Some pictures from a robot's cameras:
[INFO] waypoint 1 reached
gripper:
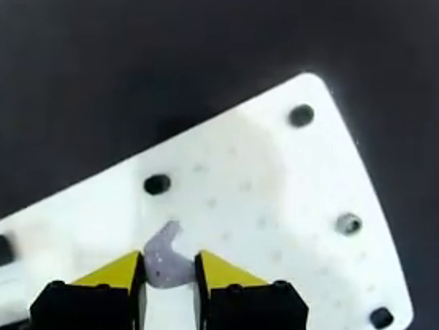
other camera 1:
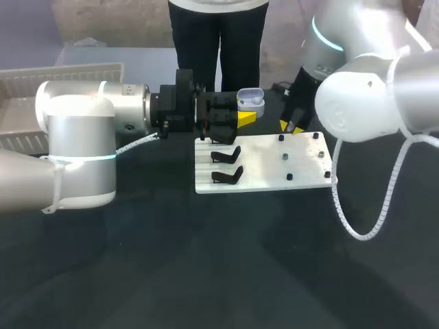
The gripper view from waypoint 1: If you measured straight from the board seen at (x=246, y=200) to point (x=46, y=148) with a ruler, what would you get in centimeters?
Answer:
approx. 12.6 cm
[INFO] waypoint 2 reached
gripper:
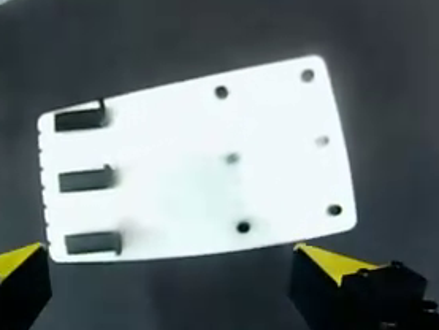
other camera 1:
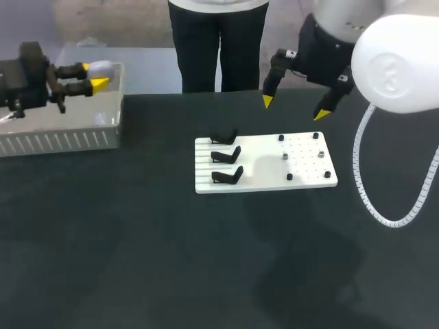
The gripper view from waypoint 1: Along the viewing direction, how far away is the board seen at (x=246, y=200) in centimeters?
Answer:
approx. 16.6 cm
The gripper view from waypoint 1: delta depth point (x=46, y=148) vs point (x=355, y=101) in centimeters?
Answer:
approx. 2.5 cm
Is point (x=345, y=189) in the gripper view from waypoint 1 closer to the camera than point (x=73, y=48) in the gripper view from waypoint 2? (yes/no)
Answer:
yes
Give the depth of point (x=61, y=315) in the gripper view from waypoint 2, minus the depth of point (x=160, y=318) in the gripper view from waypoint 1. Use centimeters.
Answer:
13.6 cm
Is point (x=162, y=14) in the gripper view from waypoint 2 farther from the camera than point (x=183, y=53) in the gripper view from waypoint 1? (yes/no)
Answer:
yes
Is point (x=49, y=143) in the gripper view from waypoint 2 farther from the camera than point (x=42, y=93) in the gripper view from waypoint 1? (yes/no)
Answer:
yes
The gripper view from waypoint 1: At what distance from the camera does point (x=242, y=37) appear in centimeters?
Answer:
approx. 17.5 cm
